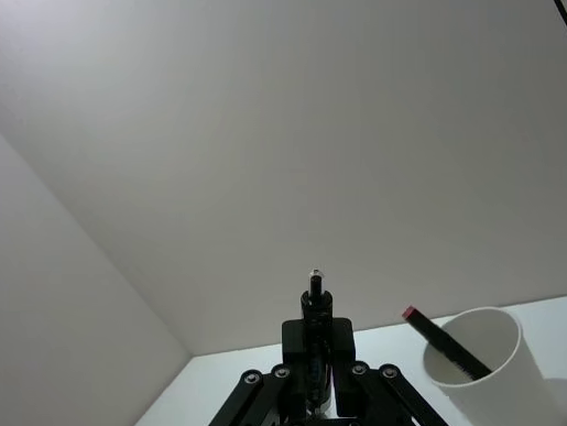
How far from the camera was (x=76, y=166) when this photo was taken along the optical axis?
2.747 ft

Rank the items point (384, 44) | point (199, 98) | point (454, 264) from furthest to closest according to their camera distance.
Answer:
point (199, 98) > point (454, 264) > point (384, 44)

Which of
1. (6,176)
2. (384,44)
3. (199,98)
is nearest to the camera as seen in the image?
(384,44)

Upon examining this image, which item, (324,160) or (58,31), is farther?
(58,31)

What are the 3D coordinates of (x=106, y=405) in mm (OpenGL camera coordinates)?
(-343, -374, -862)

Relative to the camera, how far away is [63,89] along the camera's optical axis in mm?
730

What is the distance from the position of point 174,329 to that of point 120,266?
0.615ft

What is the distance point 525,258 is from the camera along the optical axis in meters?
0.488

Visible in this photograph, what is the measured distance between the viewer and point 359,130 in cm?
50.6

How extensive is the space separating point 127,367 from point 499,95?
848mm

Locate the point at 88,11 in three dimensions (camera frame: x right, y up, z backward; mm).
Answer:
(-271, 281, -607)

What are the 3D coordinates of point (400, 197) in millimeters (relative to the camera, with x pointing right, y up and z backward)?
(144, 19, -529)

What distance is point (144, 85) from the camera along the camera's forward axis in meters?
0.630

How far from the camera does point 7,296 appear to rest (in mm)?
805

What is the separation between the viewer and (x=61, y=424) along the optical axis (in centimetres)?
80.2

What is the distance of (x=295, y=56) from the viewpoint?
49.5cm

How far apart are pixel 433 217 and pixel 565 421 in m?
0.242

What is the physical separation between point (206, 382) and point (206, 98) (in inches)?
22.10

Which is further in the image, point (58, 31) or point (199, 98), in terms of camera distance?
point (58, 31)

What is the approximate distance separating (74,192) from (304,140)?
1.865 ft

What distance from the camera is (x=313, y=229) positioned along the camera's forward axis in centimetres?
62.5

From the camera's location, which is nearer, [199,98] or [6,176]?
[199,98]

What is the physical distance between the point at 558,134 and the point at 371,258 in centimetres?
28.3
